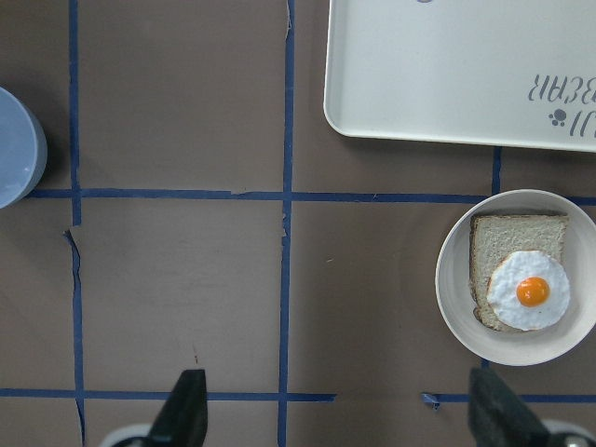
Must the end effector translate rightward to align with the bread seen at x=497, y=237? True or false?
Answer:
true
